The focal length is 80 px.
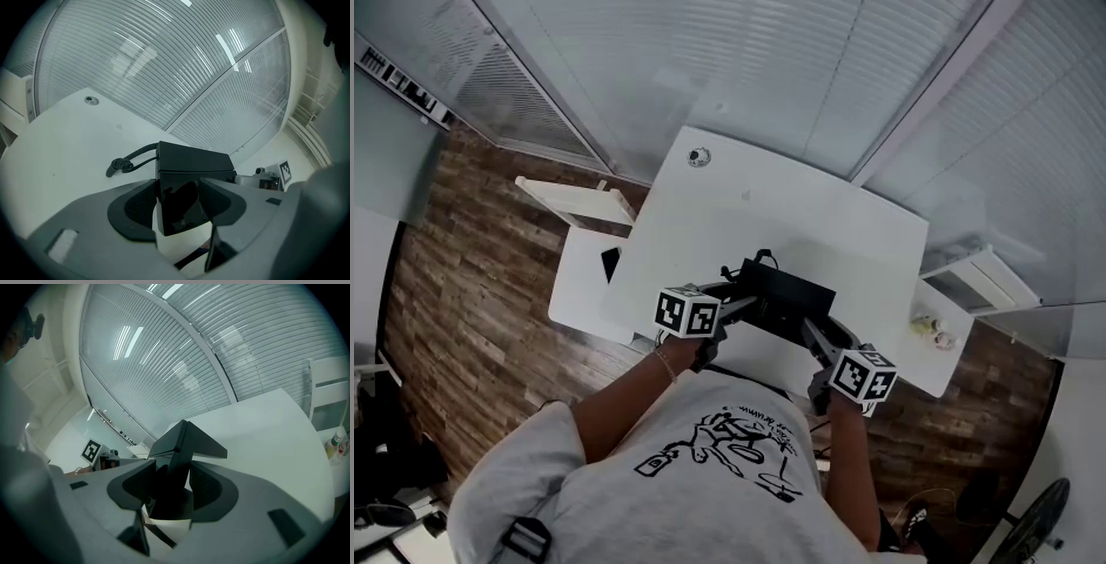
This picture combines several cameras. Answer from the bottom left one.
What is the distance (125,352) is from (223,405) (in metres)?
0.768

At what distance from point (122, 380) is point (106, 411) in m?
1.149

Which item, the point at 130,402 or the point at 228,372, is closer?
the point at 228,372

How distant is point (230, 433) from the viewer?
284 millimetres

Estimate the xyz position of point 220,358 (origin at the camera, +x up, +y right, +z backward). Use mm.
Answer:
(298, 209, -296)

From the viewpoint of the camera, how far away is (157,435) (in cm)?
104.6

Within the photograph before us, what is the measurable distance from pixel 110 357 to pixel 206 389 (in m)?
0.839

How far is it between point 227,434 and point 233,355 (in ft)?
1.151

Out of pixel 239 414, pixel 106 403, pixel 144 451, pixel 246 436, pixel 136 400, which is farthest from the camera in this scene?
pixel 106 403

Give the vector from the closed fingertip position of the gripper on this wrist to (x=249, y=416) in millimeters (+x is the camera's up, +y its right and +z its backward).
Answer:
(79, 306, -160)

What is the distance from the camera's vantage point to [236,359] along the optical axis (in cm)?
26.8

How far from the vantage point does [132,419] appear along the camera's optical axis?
3.338 ft

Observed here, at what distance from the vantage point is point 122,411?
39.28 inches

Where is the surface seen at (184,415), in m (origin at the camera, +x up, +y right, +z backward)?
(0.055, 0.076, -0.646)

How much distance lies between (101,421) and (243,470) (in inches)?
129.96

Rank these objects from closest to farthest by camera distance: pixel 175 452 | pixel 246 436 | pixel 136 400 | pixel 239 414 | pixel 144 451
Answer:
pixel 175 452, pixel 246 436, pixel 239 414, pixel 144 451, pixel 136 400

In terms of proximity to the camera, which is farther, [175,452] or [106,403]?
[106,403]

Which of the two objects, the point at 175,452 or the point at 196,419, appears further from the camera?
the point at 196,419

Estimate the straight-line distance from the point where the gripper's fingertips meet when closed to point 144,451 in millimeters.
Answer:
604

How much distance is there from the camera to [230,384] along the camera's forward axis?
346mm

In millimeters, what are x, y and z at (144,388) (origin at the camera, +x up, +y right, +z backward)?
(276, -256, -623)

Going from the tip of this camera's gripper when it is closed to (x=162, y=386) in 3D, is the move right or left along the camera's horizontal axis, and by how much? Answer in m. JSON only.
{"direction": "left", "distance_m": 0.083}

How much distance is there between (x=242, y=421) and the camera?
0.278 metres

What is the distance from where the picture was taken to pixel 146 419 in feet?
2.960

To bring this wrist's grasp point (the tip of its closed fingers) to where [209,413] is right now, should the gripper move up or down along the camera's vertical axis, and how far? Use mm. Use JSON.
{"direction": "up", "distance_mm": 108}

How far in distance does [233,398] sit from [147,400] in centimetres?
64.1

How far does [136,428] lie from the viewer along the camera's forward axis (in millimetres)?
1158
